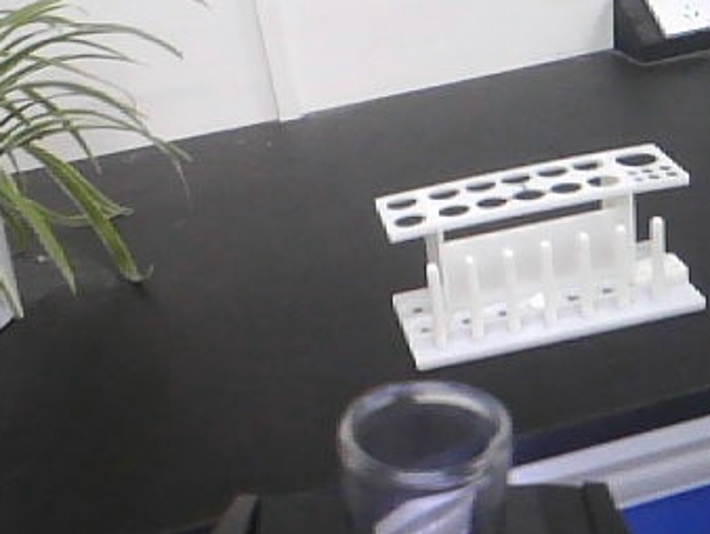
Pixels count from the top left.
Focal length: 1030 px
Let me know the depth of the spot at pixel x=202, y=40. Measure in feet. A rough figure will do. 4 feet
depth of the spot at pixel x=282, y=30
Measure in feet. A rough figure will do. 4 feet
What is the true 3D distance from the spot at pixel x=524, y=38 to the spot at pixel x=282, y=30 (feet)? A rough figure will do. 1 foot
